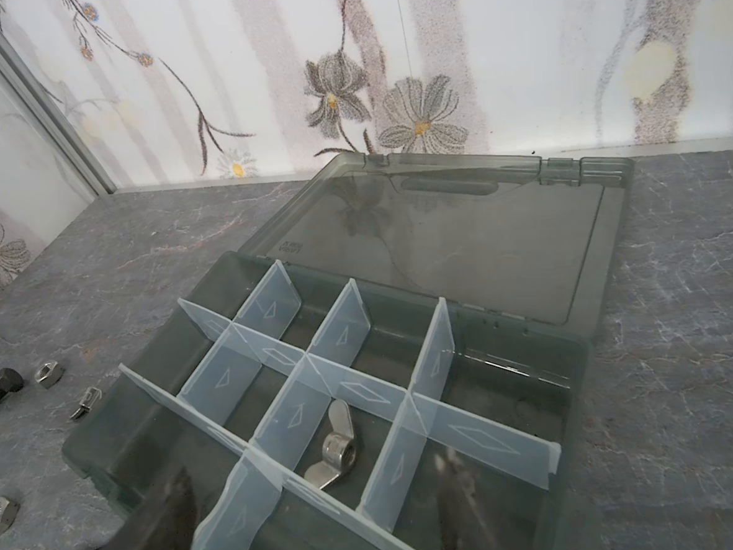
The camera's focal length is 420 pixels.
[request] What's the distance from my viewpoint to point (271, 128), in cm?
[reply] ~54.5 centimetres
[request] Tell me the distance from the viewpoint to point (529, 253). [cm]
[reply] ~35.2 centimetres
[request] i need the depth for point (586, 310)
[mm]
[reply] ~285 millimetres
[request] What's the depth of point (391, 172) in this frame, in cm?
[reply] ~46.5 centimetres
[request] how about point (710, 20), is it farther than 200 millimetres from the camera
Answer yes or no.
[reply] Yes
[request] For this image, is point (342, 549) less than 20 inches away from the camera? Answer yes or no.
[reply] Yes
